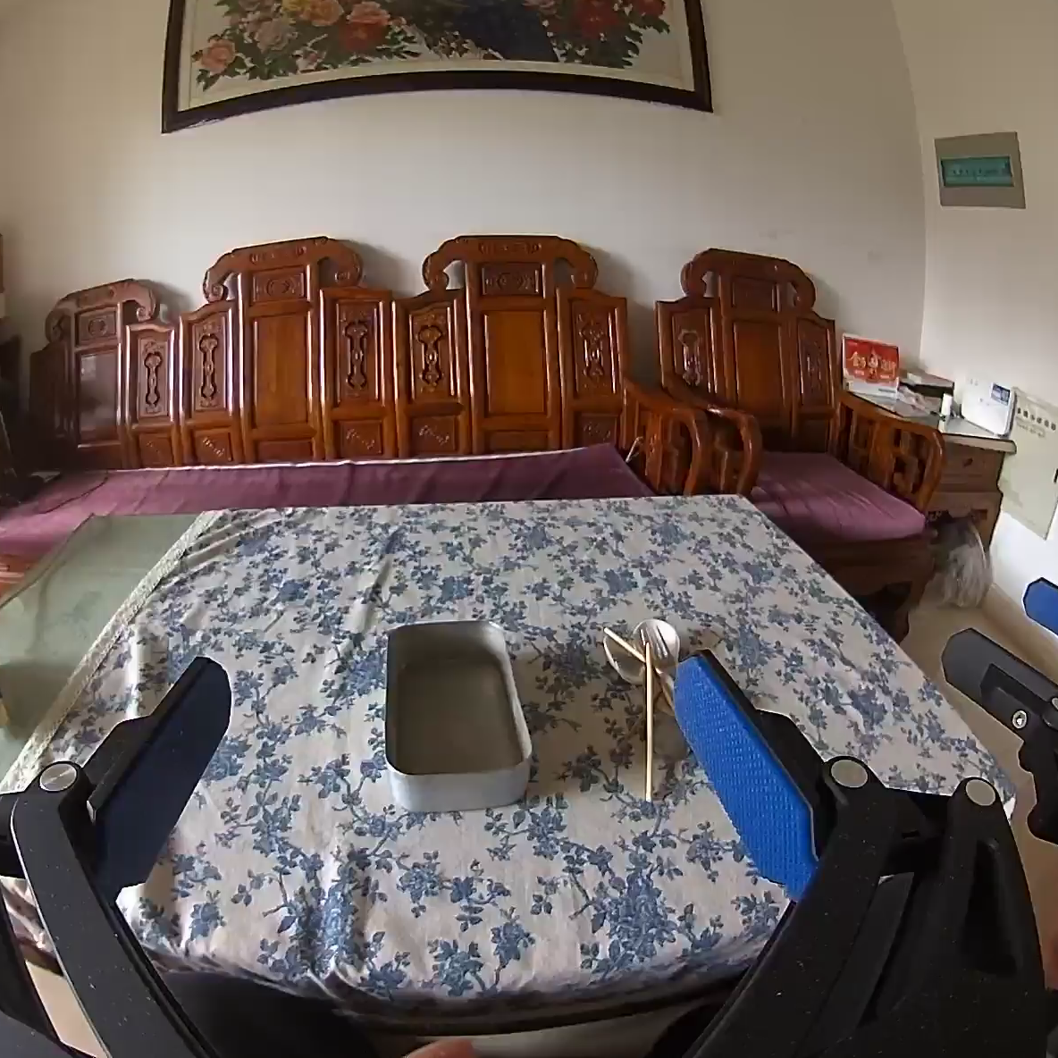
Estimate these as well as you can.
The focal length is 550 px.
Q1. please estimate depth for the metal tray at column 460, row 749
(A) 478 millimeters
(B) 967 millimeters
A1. A

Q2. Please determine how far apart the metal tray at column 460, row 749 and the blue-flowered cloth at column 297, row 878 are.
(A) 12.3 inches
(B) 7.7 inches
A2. B

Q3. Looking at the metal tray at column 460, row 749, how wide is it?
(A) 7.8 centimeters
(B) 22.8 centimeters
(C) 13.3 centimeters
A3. C

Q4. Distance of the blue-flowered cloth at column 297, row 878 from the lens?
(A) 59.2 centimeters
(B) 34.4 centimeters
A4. B

